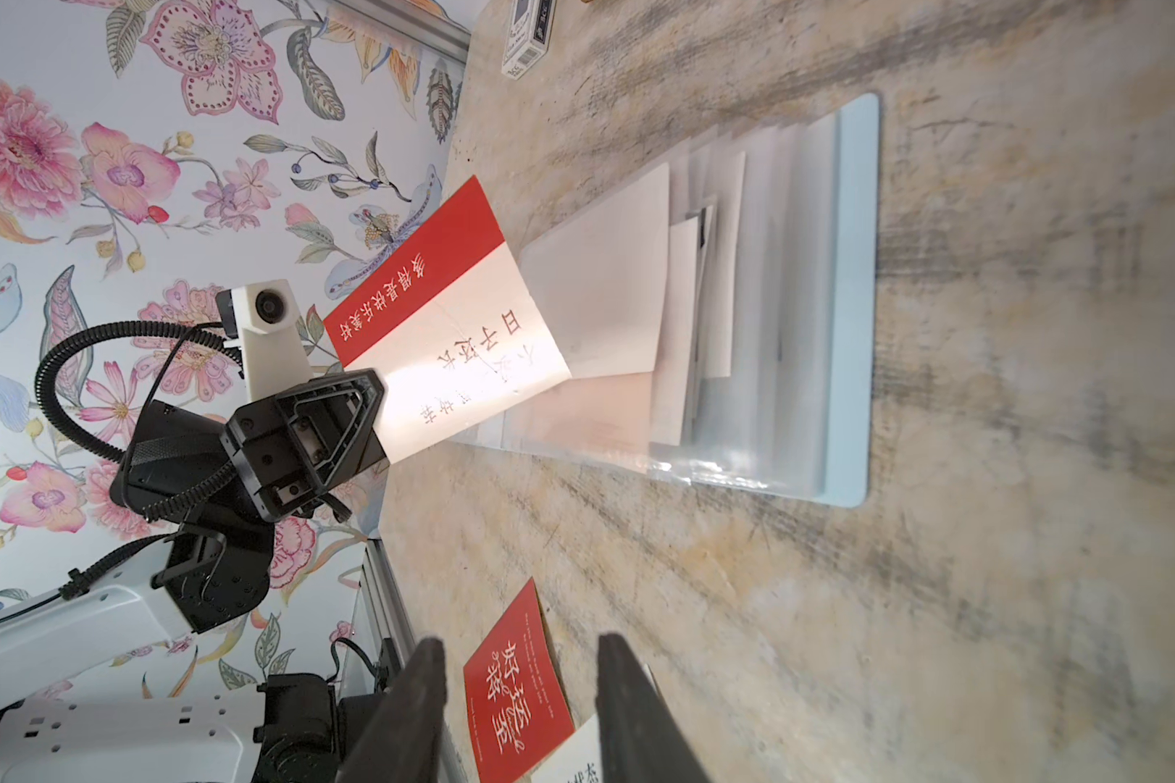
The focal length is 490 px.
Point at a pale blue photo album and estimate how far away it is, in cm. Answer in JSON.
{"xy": [850, 317], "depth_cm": 17.9}
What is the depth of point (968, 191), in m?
0.155
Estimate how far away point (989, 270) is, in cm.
14.7
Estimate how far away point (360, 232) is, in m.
0.729
